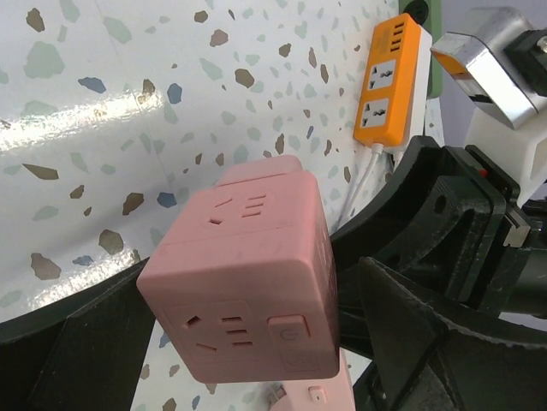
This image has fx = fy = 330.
Point x=140, y=92 vs point x=216, y=30: is the first one farther from the camera? Answer yes or no.
=> No
Tell me the distance from the camera to point x=78, y=113.
=> 214 mm
distance camera point x=222, y=146
=> 287 mm
Estimate the distance from the camera to point x=425, y=379.
=> 82 mm
Please tell me the depth of point x=26, y=215 as seen from the camera.
=> 199 mm
Estimate the camera's range to point x=381, y=211.
=> 181 mm
